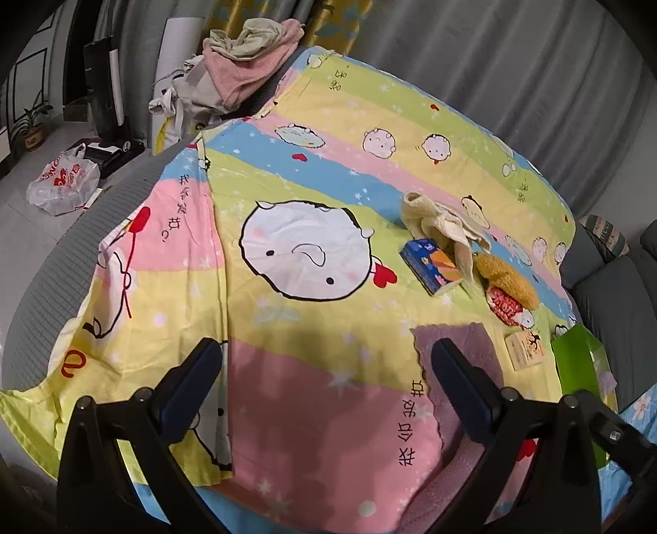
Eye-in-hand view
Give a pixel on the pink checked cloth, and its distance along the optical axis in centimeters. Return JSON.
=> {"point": null, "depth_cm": null}
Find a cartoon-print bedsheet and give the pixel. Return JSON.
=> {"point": [312, 197]}
